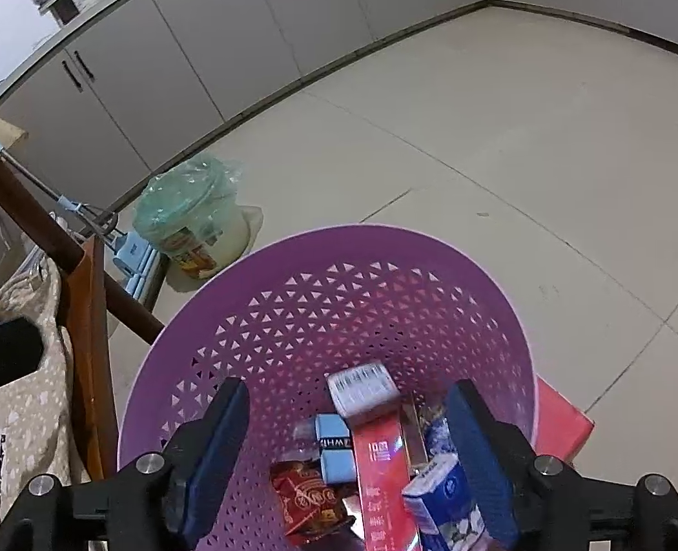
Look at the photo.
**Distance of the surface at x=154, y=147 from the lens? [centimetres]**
139.3 cm.

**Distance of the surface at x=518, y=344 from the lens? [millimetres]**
153 mm.

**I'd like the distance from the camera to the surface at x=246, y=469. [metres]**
0.269 m.

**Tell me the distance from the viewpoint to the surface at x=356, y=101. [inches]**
50.3 in.

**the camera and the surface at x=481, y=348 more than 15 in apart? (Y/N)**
N.

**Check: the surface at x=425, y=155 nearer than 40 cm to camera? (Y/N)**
N.

